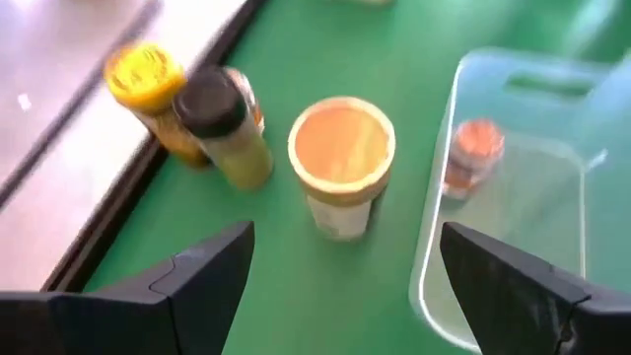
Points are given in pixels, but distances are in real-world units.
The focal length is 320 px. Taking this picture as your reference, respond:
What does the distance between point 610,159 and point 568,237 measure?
8.8 cm

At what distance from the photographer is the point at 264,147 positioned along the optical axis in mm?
266

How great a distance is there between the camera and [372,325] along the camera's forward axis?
23.7cm

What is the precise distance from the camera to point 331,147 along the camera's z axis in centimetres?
18.7

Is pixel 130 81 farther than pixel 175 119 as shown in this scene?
No

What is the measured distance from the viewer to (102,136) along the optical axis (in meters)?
0.349

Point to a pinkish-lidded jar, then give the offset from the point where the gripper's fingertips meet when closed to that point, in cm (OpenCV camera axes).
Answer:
[470, 148], offset (9.7, -4.2, 11.3)

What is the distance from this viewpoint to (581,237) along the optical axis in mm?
248

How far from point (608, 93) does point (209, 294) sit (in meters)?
0.291

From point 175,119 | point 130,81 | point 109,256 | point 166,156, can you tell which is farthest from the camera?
point 166,156

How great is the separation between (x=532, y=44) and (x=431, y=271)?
0.270 metres

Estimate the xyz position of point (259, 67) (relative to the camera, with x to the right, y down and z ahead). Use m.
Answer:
(-0.065, -0.125, 0.352)

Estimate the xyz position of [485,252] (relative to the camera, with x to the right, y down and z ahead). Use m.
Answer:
(0.043, 0.018, 0.081)

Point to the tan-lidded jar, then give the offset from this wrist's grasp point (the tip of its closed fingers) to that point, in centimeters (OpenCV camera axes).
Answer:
(342, 163), offset (0.4, -2.9, 7.5)

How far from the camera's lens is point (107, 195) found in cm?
28.1

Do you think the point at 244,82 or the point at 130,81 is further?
the point at 244,82

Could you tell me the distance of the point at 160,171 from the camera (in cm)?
30.6

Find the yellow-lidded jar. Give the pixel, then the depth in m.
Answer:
[149, 83], 0.209 m

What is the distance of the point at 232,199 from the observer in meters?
0.288

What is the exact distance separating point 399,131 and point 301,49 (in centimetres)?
15.0
